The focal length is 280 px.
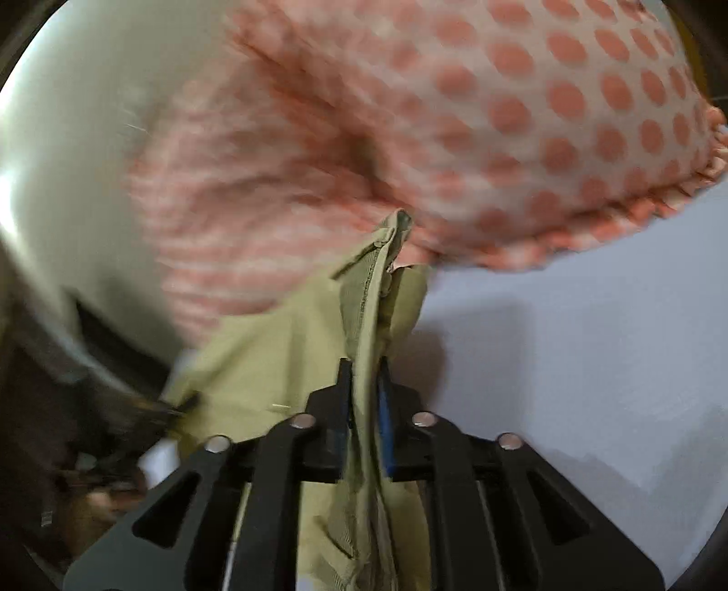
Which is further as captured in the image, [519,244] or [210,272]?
[210,272]

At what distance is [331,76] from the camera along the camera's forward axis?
0.22 m

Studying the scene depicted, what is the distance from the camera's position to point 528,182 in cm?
15.9

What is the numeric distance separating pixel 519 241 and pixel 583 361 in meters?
0.11

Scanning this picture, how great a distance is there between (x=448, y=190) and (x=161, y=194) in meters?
0.43

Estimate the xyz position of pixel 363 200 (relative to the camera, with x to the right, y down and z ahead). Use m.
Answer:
(0.000, -0.126, 0.357)

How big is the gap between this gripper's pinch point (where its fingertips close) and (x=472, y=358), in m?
0.09

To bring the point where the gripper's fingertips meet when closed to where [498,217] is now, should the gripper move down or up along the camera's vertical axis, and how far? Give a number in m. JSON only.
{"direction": "up", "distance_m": 0.095}

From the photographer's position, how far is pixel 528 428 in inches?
5.06

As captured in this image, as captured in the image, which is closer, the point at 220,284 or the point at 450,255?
the point at 450,255

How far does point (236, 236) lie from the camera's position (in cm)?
33.7

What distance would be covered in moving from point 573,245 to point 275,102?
0.35 m

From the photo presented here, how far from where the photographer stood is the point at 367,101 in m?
0.20

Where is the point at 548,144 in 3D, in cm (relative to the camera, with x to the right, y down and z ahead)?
(12.0, -9.9, 13.3)

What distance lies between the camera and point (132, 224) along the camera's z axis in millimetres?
530

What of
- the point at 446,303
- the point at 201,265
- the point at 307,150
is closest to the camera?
the point at 446,303

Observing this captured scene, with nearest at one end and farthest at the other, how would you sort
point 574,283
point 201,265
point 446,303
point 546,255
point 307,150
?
point 574,283
point 546,255
point 446,303
point 307,150
point 201,265

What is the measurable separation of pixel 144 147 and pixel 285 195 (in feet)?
1.21

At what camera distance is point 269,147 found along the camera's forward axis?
0.30m

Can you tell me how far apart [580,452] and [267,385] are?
0.23 meters

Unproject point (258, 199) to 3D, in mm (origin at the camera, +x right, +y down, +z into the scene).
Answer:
(-135, -124, 328)

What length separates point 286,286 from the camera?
0.32 metres

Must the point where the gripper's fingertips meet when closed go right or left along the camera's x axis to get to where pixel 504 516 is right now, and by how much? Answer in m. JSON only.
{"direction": "right", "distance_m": 0.036}

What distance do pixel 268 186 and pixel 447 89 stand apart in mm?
253

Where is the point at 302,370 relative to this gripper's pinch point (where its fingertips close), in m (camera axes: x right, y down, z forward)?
(-0.047, 0.019, 0.072)

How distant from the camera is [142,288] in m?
0.71
